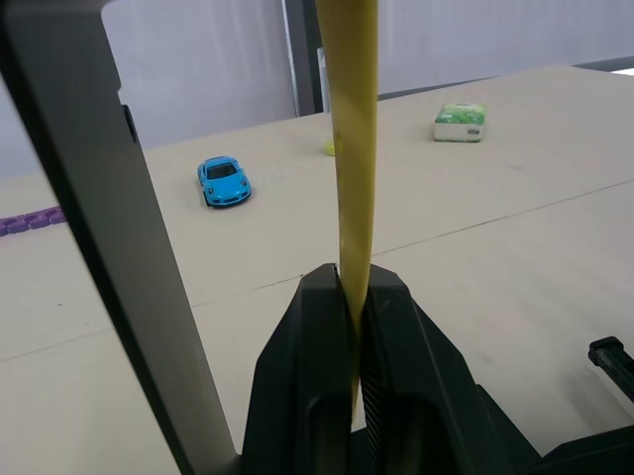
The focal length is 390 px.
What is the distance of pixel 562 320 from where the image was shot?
212 mm

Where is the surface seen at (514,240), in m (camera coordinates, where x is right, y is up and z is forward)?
(0.145, -0.004, 0.280)

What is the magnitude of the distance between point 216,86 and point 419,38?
1.427 feet

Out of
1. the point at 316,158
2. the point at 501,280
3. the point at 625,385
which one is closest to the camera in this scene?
the point at 625,385

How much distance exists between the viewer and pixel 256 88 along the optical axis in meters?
0.81

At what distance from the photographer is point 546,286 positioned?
0.775 feet

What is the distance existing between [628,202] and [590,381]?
19.6 centimetres

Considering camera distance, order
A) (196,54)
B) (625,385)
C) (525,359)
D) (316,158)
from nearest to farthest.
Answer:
(625,385)
(525,359)
(316,158)
(196,54)

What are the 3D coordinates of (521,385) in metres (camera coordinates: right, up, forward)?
(0.098, -0.071, 0.183)

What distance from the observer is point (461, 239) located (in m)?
0.29

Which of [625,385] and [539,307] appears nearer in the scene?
[625,385]

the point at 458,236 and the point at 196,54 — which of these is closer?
the point at 458,236

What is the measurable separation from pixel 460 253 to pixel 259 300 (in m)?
0.14

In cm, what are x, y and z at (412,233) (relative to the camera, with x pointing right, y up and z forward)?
(7.7, 0.2, 30.5)

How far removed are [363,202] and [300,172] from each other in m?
0.38

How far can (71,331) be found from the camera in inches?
10.02

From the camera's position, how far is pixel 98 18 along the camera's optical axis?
6.9 cm

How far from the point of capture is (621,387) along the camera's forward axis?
0.16 m

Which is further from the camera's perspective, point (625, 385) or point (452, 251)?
point (452, 251)

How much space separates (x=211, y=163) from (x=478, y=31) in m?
0.74

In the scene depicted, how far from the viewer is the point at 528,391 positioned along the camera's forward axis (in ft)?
0.59

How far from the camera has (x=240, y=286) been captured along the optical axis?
0.28 metres

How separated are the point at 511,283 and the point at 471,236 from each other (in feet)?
0.19
